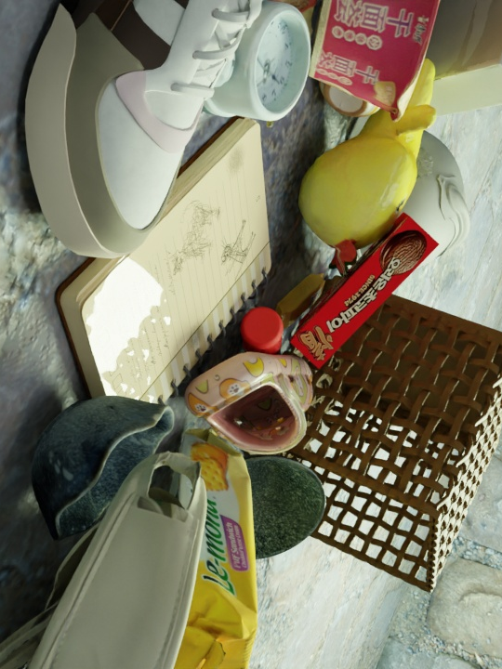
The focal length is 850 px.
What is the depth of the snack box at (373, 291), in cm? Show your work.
Edges: (422, 228), (300, 353)
Real span across the view ≈ 16.7 cm
Apparent span = √((422 - 300)² + (353 - 228)²) = 175 px
Depth = focal length × real span / apparent span = 850 × 16.7 / 175 = 81.1 cm
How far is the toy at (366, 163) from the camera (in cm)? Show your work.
Edges: (428, 60), (343, 267)
Real span across the view ≈ 20.7 cm
Apparent span = √((428 - 343)² + (267 - 60)²) = 224 px
Depth = focal length × real span / apparent span = 850 × 20.7 / 224 = 78.5 cm
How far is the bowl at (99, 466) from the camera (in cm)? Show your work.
Edges: (166, 404), (54, 539)
Real span across the view ≈ 11.4 cm
Apparent span = √((166 - 54)² + (539 - 404)²) = 175 px
Depth = focal length × real span / apparent span = 850 × 11.4 / 175 = 55.4 cm
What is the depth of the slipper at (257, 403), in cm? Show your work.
Edges: (184, 397), (313, 397)
Real span across the view ≈ 11.3 cm
Apparent span = 313 - 184 = 129 px
Depth = focal length × real span / apparent span = 850 × 11.3 / 129 = 74.5 cm
